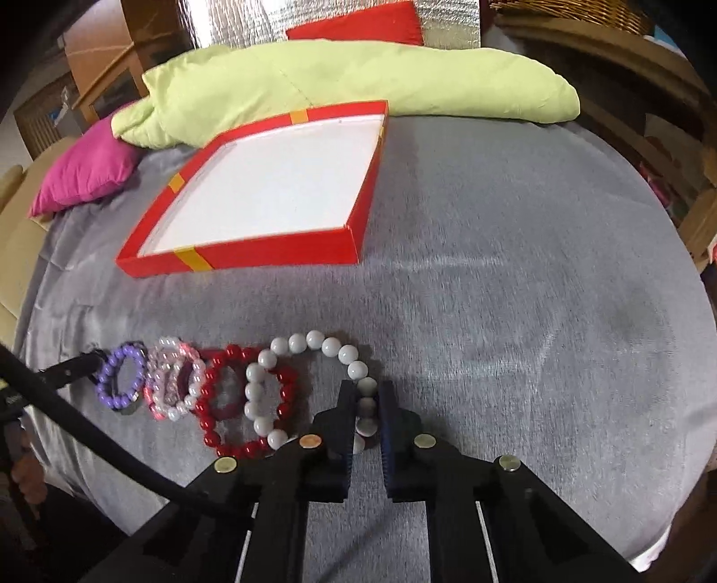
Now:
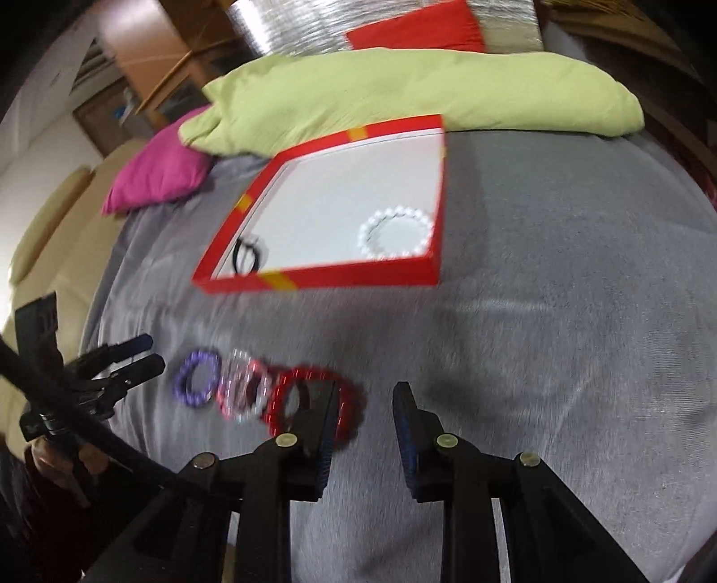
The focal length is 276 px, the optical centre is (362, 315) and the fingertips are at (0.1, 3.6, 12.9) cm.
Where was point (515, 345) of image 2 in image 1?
[475, 296]
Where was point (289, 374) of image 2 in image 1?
[223, 357]
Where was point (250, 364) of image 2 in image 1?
[179, 351]
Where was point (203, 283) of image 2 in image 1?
[129, 262]
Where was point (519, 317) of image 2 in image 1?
[475, 269]
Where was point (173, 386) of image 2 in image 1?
[98, 391]
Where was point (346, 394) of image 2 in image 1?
[284, 373]
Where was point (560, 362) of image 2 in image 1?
[526, 309]
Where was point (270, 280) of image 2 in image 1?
[199, 257]
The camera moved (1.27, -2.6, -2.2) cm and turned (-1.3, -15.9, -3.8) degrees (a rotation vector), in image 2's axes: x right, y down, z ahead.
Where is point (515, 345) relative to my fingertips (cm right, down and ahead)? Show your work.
Same point in image 1: (475, 296)
Lens distortion: too large to triangulate
Estimated depth ≈ 14.8 cm
Right of the camera ≈ 9.2 cm
Down from the camera ≈ 1.8 cm
Offset = (right, down, depth) - fingertips = (9.2, 1.8, 14.8) - (0.1, 3.6, 12.9) = (9.1, -1.8, 1.9) cm
Between the fingers? no
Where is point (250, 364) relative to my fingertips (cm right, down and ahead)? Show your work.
Same point in image 1: (179, 351)
Lens distortion: large, but it mostly cancels out here
Without the rotation = (179, 351) rotated by (1.3, 15.9, 3.8) degrees = (273, 332)
Shift in y = 332 - 364 = -32 px
Pixels from centre = 332 - 315 = 17 px
Depth = (focal length × move down - pixels from centre × move ahead) / shift = (276 × (-2.6) - 17 × (-2.2)) / (-32) = (-717.6 - (-37.4)) / (-32) = -680.2 / (-32) = 21.3 cm
Right of the camera ≈ -9.3 cm
Down from the camera ≈ 4.0 cm
Offset = (right, down, depth) - fingertips = (-9.3, 4.0, 21.3) - (0.1, 3.6, 12.9) = (-9.4, 0.4, 8.4) cm
Between the fingers? no
